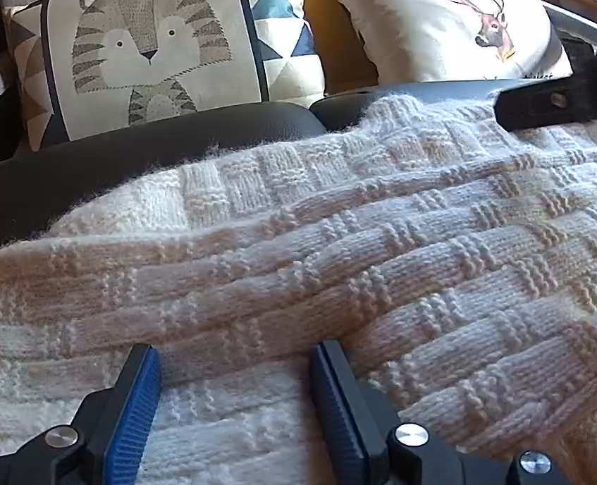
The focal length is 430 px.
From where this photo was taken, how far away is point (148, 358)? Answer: I'd say 10.9 centimetres.
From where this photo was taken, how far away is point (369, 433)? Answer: I'd say 8.0 centimetres.
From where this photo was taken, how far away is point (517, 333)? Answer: I'd say 11.2 centimetres.
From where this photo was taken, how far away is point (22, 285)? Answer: I'd say 13.2 centimetres.
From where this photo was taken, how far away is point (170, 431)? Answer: I'd say 10.2 centimetres.
